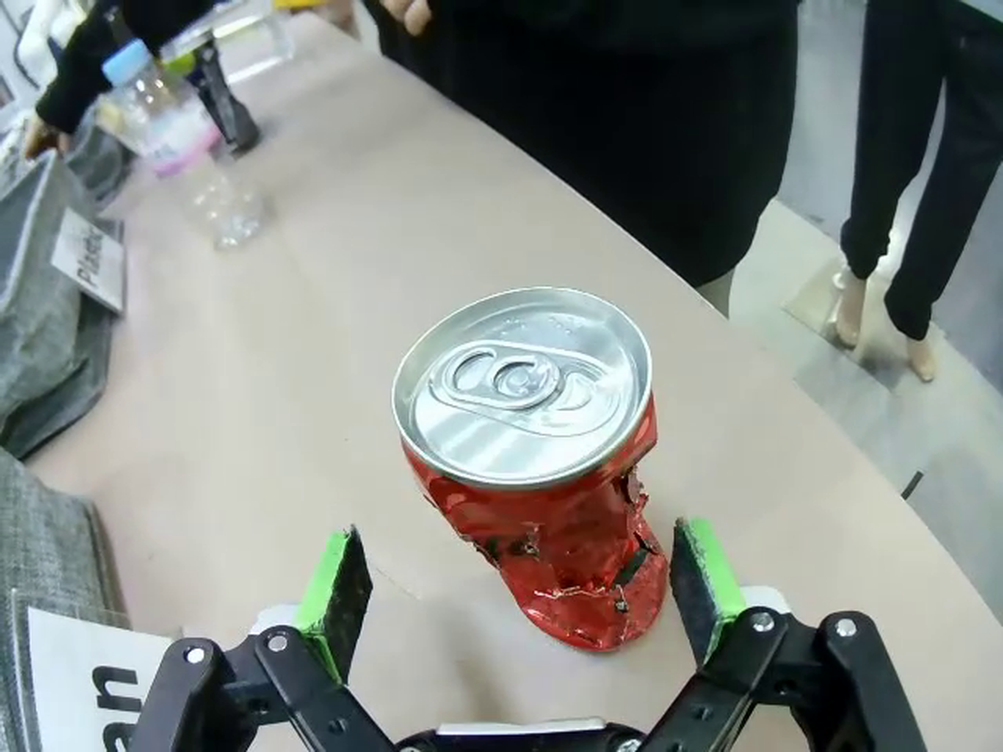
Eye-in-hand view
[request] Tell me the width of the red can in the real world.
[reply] 43 mm
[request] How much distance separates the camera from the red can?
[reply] 130 mm
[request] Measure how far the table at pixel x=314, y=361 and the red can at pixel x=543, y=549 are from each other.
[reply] 214 mm
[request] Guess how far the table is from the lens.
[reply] 304 mm
